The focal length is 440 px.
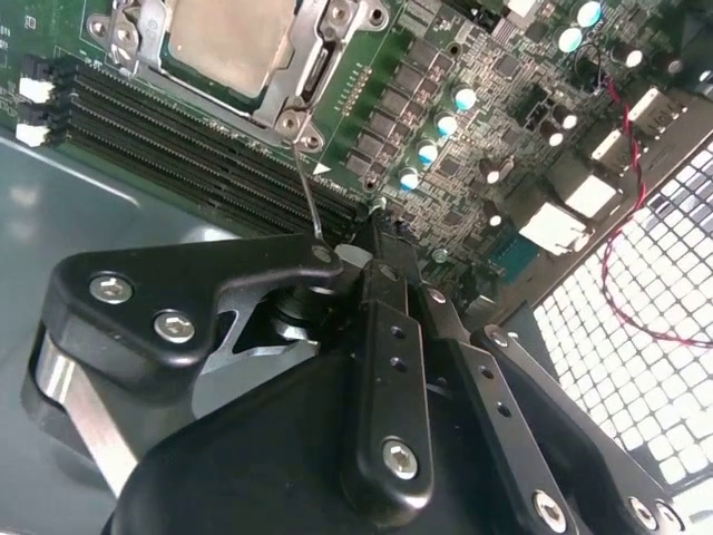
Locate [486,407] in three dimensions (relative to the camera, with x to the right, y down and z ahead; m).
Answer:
(0.024, 0.026, 0.080)

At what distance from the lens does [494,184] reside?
20.0 cm

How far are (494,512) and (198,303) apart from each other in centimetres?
5.8

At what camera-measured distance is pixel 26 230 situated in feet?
0.683

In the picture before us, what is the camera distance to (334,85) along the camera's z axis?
0.180 meters

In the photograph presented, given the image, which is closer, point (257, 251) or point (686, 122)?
point (257, 251)

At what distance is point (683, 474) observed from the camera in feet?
0.372

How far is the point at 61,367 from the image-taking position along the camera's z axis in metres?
0.069

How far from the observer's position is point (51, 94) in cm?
17.4

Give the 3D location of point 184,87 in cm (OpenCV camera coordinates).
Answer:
(-7.0, -7.4, 18.2)

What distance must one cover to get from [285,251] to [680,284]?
122 mm

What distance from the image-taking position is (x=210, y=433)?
0.200ft

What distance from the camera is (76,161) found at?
20.4 centimetres

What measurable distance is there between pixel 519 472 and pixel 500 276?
0.534 feet

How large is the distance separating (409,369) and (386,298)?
0.028 meters

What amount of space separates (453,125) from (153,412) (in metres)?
0.154

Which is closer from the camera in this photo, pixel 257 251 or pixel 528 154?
pixel 257 251

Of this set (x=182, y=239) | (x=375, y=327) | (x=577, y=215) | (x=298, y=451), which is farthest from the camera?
(x=182, y=239)

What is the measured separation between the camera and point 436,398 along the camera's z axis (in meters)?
0.088

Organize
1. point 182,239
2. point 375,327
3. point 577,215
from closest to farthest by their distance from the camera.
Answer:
point 375,327 → point 577,215 → point 182,239

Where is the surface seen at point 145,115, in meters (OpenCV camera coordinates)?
(-0.091, -0.065, 0.190)

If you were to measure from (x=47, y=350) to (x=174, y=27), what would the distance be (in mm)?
141

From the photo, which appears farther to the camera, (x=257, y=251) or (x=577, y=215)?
(x=577, y=215)
